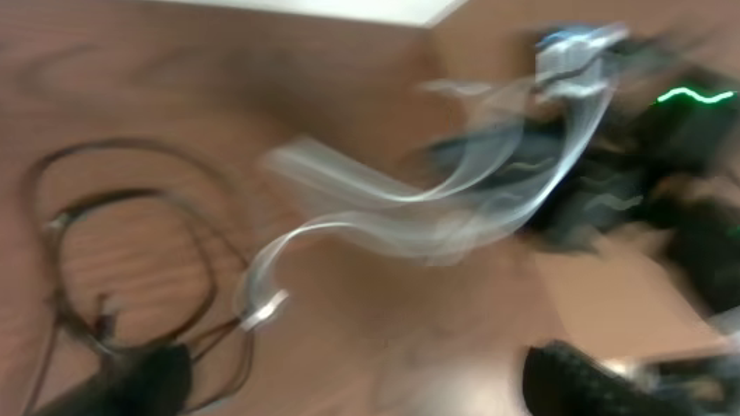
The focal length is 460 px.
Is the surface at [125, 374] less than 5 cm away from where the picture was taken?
no

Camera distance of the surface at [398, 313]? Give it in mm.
The camera is 656 mm from the surface at [398, 313].

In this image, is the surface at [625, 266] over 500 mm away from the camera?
yes

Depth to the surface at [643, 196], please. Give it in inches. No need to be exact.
12 in from the camera.

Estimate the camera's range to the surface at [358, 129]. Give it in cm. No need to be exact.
About 73 cm.

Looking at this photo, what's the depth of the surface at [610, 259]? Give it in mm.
Depth: 908 mm.

